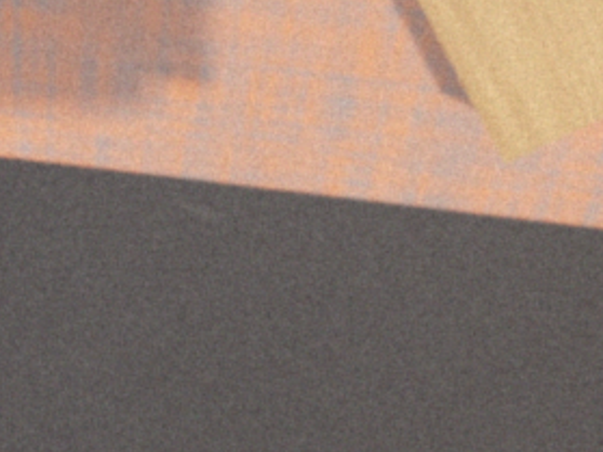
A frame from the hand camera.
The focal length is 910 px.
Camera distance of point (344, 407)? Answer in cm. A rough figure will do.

27 cm, roughly.

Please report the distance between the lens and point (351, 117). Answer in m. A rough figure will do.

Roughly 0.21 m from the viewpoint.

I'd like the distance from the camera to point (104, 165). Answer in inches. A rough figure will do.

I'd estimate 9 in.

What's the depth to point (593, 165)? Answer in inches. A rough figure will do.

It's about 9 in away.

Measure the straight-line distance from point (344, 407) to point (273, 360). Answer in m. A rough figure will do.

Somewhere around 0.03 m.

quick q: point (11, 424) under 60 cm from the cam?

Yes

